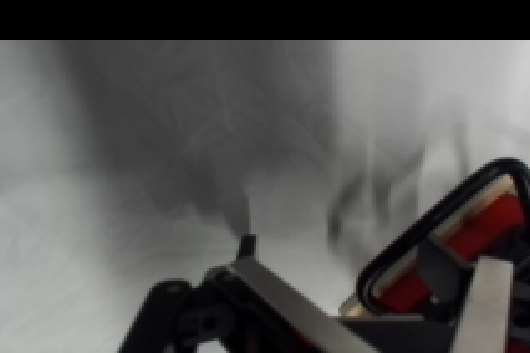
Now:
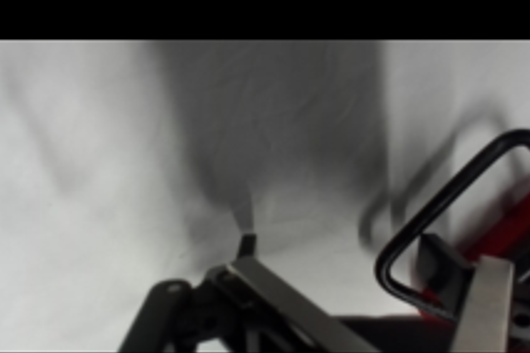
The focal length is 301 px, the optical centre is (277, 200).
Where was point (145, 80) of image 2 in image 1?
out of view
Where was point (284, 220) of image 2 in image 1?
[83, 123]
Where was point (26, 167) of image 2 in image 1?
out of view
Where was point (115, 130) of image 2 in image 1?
out of view
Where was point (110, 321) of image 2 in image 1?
out of view
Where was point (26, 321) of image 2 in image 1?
out of view
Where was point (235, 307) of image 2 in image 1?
on the gripper
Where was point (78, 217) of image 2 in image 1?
out of view
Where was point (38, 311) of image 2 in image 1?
out of view
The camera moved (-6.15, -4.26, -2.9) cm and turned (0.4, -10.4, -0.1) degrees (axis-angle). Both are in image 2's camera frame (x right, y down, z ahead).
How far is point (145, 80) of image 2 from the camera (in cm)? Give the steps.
Match in image 1: out of view, so can't triangulate
Estimated depth: about 13.9 cm
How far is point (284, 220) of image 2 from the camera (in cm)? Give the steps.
Match in image 1: (83, 123)
Lens distortion: small
Corrected for the turn = (83, 123) rotated by (-0.4, 10.4, 0.1) degrees = (153, 132)
Shift in x = 153 - 284 = -131 px
Pixels from centre = 153 - 277 = -124 px
Depth = (focal length * move right - pixels from centre * move ahead) / shift = (301 * (-6.15) - (-124) * (-2.9)) / (-131) = (-1851.15 - 359.6) / (-131) = -2210.75 / (-131) = 16.9 cm
